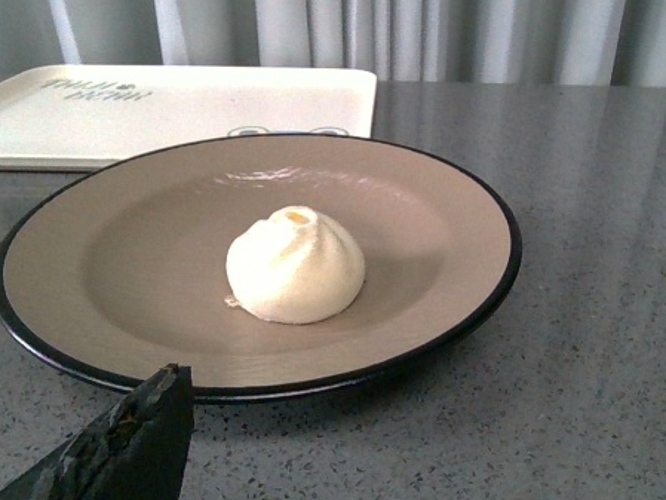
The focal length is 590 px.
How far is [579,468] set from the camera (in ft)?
0.67

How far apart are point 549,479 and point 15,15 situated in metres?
0.79

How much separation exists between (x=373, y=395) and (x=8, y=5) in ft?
2.35

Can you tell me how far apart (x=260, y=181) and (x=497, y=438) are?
0.20m

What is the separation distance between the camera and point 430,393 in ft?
0.79

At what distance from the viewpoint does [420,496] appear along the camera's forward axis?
199 mm

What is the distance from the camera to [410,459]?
0.21 meters

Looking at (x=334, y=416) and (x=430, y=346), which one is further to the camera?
(x=334, y=416)

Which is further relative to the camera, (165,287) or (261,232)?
(165,287)

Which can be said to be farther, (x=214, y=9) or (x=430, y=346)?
(x=214, y=9)

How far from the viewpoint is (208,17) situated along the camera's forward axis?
674mm

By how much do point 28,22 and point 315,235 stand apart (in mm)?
666

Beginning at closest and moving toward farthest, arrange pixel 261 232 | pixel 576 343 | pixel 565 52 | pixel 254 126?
pixel 261 232, pixel 576 343, pixel 254 126, pixel 565 52

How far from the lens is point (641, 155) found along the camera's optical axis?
1.528 feet

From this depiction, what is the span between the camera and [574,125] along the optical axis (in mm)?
535

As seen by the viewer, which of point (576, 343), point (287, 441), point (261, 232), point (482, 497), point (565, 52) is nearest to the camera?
point (482, 497)

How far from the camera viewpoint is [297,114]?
0.56 metres

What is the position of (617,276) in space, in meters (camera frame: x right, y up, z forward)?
(0.156, -0.015, 0.312)

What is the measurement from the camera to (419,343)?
0.20m

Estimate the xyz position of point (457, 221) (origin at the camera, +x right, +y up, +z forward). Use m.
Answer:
(0.060, 0.014, 0.283)

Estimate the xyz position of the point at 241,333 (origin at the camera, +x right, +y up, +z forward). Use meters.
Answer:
(-0.039, -0.035, 0.255)

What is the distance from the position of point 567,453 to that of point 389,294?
0.10m

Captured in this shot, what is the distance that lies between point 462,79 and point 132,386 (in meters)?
0.60
